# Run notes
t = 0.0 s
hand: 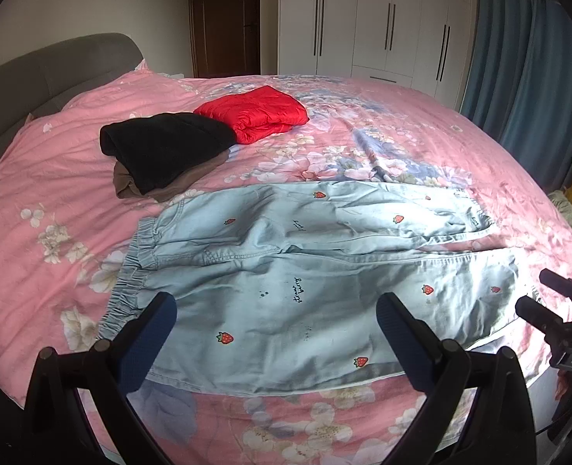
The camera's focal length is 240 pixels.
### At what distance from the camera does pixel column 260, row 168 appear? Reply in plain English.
The depth of pixel column 260, row 168 is 18.4 in.

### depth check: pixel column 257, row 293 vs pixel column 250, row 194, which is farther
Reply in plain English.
Of pixel column 257, row 293 and pixel column 250, row 194, the more remote from the camera is pixel column 250, row 194.

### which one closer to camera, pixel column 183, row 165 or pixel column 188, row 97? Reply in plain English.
In the depth comparison of pixel column 183, row 165 and pixel column 188, row 97, the closer one is pixel column 183, row 165.

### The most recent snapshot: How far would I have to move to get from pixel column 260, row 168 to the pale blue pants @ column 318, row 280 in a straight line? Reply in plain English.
Taking depth into account, pixel column 260, row 168 and the pale blue pants @ column 318, row 280 are 10.8 in apart.

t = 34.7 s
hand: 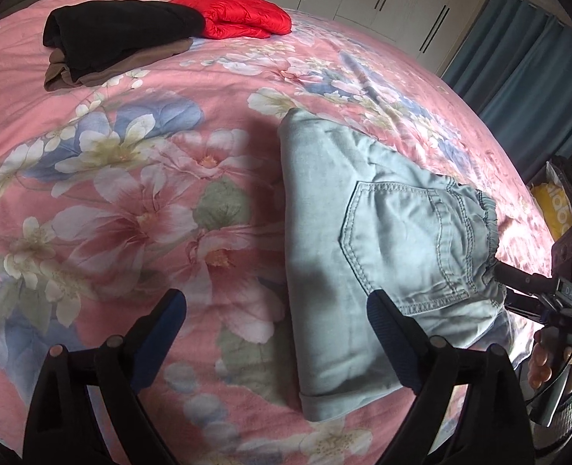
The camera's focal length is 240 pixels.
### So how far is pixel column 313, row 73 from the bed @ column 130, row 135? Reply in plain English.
Straight-line distance, pixel column 313, row 73 to the bed @ column 130, row 135: 12.3 in.

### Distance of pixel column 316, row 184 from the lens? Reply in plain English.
From the viewpoint of this photo, pixel column 316, row 184 is 5.9 in away.

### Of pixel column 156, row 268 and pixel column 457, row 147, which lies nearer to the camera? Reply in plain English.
In the comparison between pixel column 156, row 268 and pixel column 457, row 147, the closer to the camera is pixel column 156, row 268.

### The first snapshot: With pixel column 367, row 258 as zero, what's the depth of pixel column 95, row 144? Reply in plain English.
Pixel column 95, row 144 is more remote from the camera than pixel column 367, row 258 by 4.4 in.

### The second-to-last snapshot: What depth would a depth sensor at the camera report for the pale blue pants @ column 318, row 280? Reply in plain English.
The pale blue pants @ column 318, row 280 appears at a camera distance of 11.5 in.

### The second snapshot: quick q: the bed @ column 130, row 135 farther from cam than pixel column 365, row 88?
No.

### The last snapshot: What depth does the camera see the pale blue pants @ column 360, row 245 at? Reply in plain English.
The pale blue pants @ column 360, row 245 sits 5.8 in from the camera.

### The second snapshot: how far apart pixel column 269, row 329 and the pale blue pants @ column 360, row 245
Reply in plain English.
Straight-line distance, pixel column 269, row 329 to the pale blue pants @ column 360, row 245: 3.0 in.

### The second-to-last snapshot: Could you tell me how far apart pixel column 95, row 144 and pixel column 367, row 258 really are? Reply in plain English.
The distance from pixel column 95, row 144 to pixel column 367, row 258 is 26.0 in.

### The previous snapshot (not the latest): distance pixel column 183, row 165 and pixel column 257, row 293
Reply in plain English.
The distance separating pixel column 183, row 165 and pixel column 257, row 293 is roughly 11.7 in.

